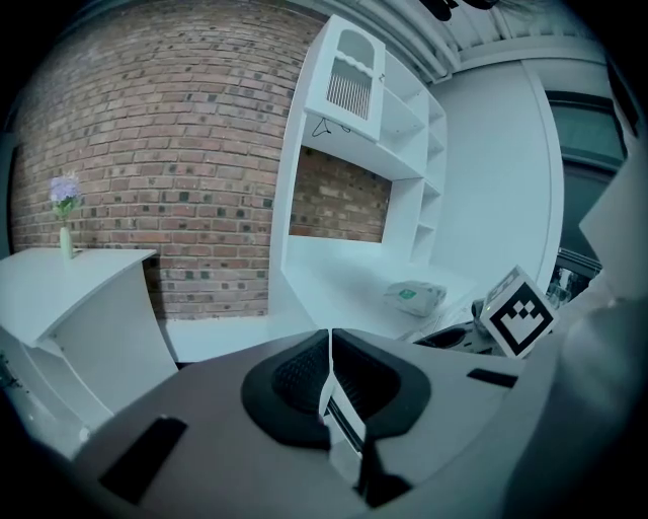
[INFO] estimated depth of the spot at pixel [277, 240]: 20.1 inches.
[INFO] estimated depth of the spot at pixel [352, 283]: 17.5 inches.
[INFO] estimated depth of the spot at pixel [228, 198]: 22.6 inches.
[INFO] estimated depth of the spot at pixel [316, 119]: 15.4 inches.
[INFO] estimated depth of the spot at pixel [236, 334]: 27.9 inches.
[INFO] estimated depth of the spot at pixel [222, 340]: 26.5 inches.
